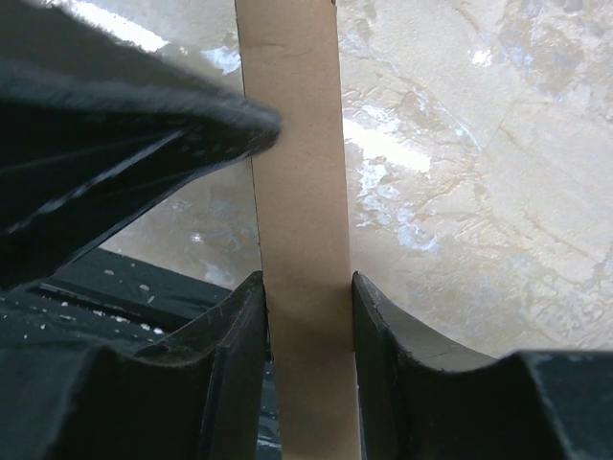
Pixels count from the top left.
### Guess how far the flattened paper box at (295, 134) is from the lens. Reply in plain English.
Relative to the camera, the flattened paper box at (295, 134) sits at a depth of 121 mm.

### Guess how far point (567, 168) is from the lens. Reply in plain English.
Relative to the camera, point (567, 168) sits at a depth of 286 mm.

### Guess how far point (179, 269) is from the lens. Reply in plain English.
Relative to the camera, point (179, 269) sits at a depth of 254 mm.

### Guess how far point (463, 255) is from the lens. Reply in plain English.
Relative to the camera, point (463, 255) sits at a depth of 286 mm.

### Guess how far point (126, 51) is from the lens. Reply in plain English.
Relative to the camera, point (126, 51) sits at a depth of 64 mm.

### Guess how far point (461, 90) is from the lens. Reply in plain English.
Relative to the camera, point (461, 90) sits at a depth of 262 mm.

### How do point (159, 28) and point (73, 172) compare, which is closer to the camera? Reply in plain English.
The nearer to the camera, of point (159, 28) and point (73, 172), is point (73, 172).

